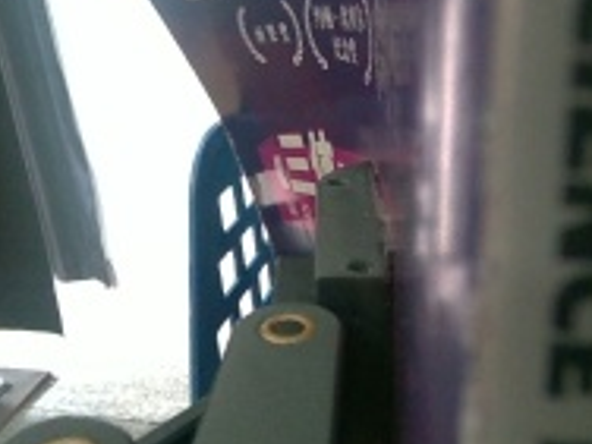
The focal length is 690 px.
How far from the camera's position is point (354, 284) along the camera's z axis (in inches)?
3.25

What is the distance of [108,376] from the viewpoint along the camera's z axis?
1613 millimetres

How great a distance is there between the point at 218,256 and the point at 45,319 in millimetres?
1409

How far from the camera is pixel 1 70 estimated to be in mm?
1299

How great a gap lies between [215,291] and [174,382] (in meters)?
1.413

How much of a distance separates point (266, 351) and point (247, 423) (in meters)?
0.012

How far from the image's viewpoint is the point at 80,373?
163.6 centimetres

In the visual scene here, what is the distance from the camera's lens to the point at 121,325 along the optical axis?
1806mm

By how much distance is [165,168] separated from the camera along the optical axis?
1.834 m

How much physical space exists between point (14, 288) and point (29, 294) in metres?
0.034

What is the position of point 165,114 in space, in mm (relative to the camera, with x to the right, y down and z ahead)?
(-331, -277, 1773)

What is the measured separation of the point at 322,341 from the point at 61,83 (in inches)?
69.39

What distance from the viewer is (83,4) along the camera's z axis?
168.4 cm

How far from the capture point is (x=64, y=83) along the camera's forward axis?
1.706 meters

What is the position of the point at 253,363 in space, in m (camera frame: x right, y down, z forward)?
(-0.004, 0.014, 0.071)

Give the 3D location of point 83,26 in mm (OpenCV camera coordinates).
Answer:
(-522, -485, 1705)

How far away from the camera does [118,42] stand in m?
1.712

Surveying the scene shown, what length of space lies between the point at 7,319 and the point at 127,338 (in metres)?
0.321
